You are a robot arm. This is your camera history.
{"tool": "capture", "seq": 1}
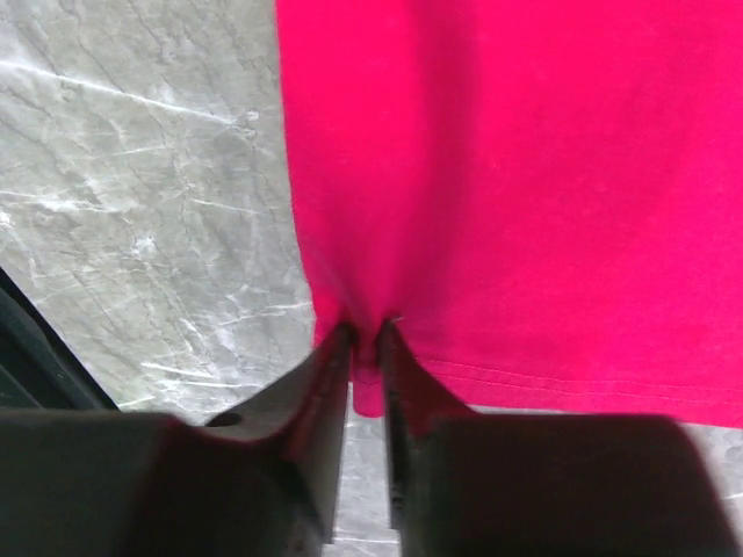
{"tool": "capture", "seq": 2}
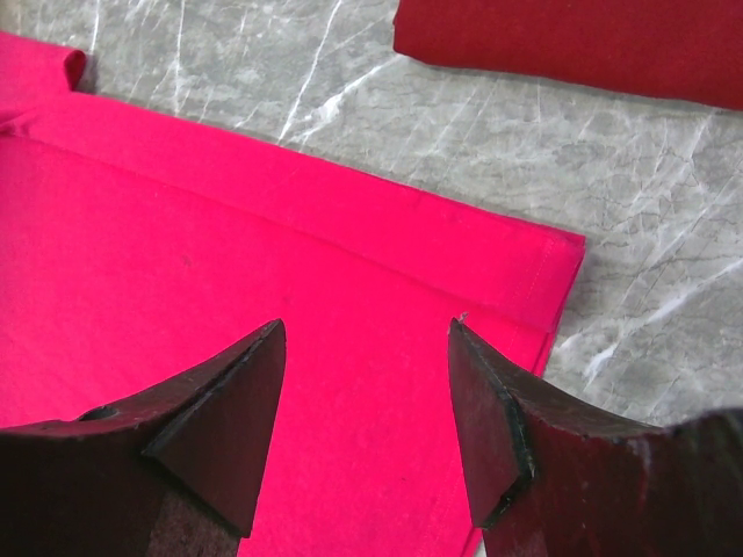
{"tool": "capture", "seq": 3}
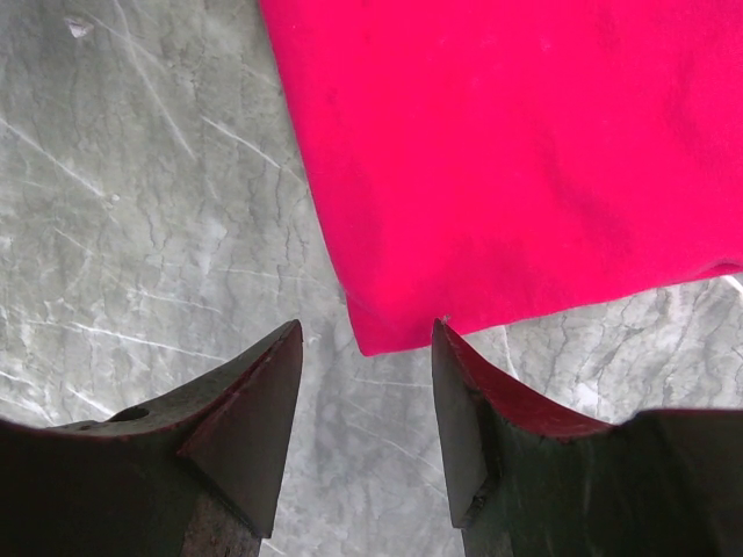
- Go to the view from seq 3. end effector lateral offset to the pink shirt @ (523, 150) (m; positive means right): 0.051
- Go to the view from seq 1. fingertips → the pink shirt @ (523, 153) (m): 0.074
